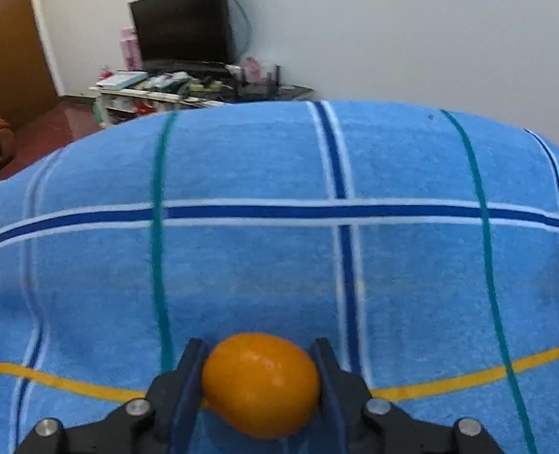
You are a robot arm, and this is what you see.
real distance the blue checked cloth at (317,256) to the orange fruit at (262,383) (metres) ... 0.058
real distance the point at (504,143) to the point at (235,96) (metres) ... 1.214
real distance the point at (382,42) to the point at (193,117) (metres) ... 1.190
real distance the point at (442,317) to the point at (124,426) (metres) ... 0.129
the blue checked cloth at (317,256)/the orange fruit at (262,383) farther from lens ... blue checked cloth
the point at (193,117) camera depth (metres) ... 0.152
